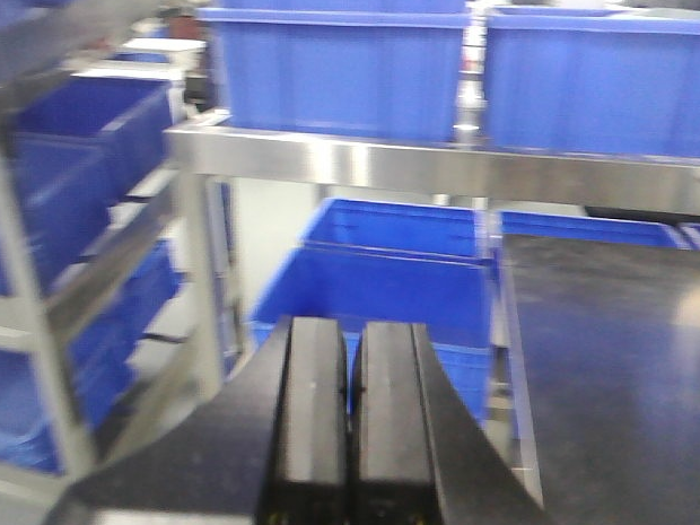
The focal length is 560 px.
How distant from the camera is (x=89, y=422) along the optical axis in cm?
108.6

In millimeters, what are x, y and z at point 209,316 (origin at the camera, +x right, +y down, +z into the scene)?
(-212, 82, 841)

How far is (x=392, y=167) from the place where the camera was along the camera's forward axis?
0.719 meters

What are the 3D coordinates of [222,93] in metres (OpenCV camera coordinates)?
(-0.176, -0.235, 0.762)

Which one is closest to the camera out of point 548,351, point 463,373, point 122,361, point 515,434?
point 515,434

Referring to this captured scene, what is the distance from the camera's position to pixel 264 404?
0.276 ft

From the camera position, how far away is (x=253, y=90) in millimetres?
742

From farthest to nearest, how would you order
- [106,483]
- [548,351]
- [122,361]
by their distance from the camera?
[122,361], [548,351], [106,483]

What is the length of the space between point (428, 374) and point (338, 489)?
1.11 inches

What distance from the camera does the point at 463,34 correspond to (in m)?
0.678

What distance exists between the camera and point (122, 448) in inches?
46.76

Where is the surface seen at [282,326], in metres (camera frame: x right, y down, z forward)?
(-0.013, 0.013, 0.111)

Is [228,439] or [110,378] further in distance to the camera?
[110,378]

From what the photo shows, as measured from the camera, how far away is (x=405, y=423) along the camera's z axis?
3.33 inches

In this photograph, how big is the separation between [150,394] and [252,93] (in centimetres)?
84.7

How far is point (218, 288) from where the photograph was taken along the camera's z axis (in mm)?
853

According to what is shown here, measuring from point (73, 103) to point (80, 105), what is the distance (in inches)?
0.53

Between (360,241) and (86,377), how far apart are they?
677mm

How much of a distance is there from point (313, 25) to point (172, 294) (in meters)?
0.907

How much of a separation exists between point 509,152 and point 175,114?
734mm

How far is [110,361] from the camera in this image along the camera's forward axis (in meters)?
1.168

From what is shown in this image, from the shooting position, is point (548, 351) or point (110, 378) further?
point (110, 378)

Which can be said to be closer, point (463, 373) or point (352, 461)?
point (352, 461)
